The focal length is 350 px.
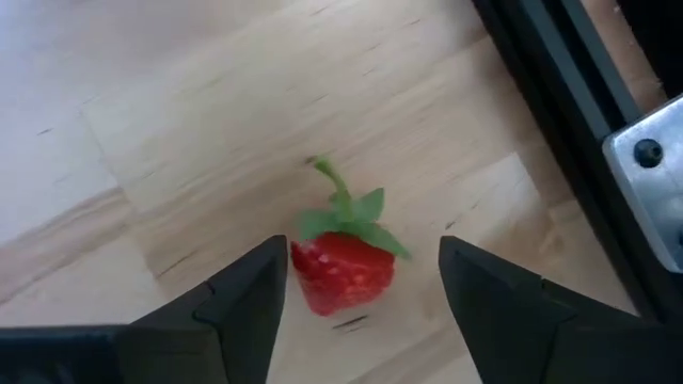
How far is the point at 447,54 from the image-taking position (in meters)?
0.132

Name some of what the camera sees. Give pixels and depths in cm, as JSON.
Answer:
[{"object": "strawberry", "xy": [344, 266], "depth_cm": 10.4}]

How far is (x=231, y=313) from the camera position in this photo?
61 millimetres

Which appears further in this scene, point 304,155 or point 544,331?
point 304,155

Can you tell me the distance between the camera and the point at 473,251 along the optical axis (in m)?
0.093

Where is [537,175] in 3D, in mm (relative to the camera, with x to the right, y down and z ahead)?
(76, -6, 133)

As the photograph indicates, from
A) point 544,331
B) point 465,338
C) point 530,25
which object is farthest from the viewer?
point 530,25

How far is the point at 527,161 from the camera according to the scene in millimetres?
133

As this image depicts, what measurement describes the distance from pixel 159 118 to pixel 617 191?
0.520ft

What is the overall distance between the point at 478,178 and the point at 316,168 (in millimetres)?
61

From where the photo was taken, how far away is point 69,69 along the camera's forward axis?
0.398 feet

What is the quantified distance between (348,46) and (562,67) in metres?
0.073

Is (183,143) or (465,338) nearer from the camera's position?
(465,338)

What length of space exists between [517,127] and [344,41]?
0.241 ft

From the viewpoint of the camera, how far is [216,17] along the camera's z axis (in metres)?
0.126

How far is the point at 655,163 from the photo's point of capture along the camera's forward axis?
0.110 meters

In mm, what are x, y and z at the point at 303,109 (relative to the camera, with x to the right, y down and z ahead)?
(-13, -30, 127)

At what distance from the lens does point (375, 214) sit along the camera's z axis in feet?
0.418
